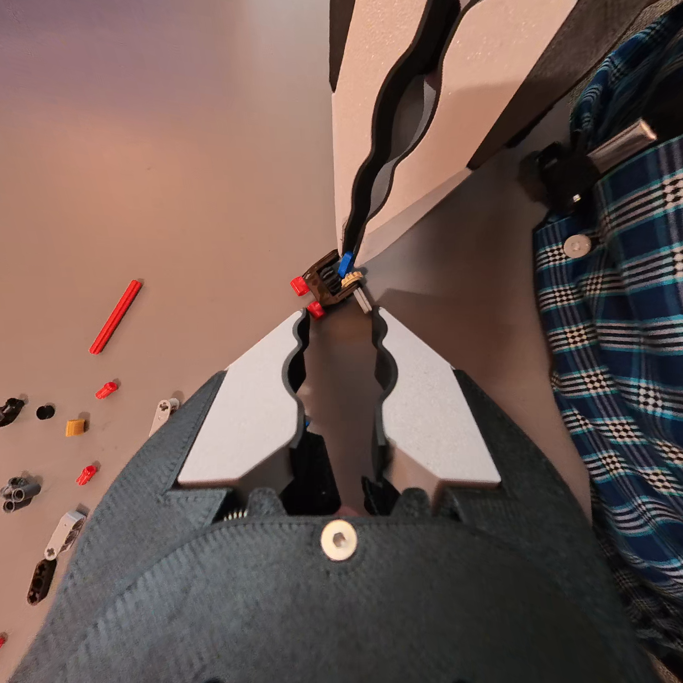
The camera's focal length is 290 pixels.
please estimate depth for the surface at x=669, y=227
It's about 8.2 cm away.
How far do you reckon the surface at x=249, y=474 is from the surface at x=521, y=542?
That's roughly 5.5 cm.
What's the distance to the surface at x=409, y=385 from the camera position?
8.7 cm from the camera.
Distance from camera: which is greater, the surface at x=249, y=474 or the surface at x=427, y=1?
The surface at x=427, y=1, by depth.
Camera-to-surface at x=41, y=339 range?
About 17.0 cm from the camera.
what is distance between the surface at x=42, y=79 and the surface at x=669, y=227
That's roughly 33.1 cm.
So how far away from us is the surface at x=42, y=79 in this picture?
Depth: 18.3 cm.
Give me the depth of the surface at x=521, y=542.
The surface at x=521, y=542 sits about 5.2 cm away.
